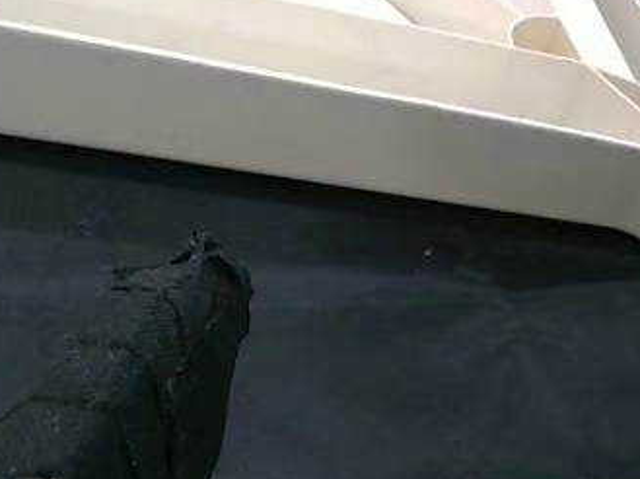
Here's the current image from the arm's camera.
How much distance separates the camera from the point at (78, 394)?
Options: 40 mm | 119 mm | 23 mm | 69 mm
69 mm
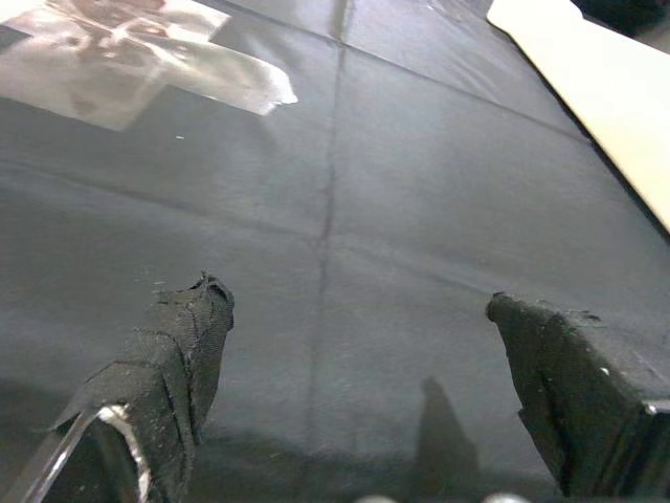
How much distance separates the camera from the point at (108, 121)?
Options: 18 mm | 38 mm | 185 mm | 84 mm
185 mm
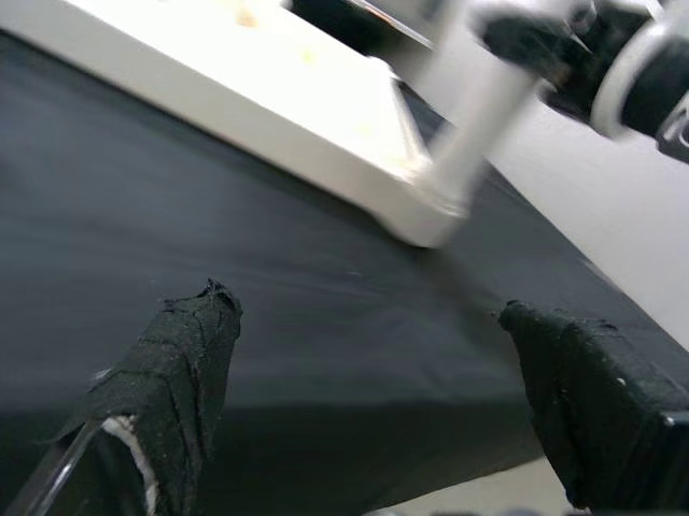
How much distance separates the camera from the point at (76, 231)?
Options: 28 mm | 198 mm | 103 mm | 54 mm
198 mm
